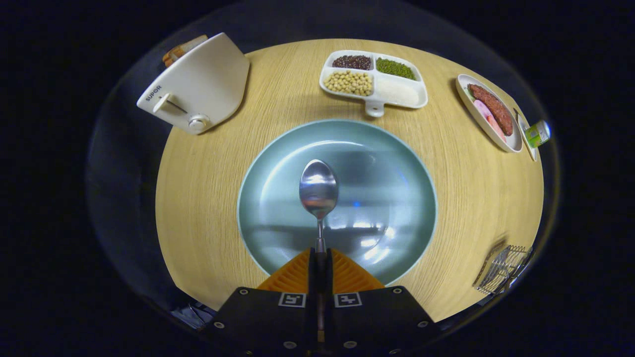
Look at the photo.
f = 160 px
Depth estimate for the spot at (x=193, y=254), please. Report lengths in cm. 19.7 cm
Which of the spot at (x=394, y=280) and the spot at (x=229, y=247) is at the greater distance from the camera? The spot at (x=229, y=247)
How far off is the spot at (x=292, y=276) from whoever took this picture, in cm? 9.2 cm
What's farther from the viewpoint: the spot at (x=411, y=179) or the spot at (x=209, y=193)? The spot at (x=209, y=193)
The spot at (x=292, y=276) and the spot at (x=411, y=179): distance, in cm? 15.1 cm
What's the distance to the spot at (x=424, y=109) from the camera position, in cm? 17.7 cm
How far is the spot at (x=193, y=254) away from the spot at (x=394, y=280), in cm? 31.5 cm
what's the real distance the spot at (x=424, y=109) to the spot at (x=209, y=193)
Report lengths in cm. 35.0 cm
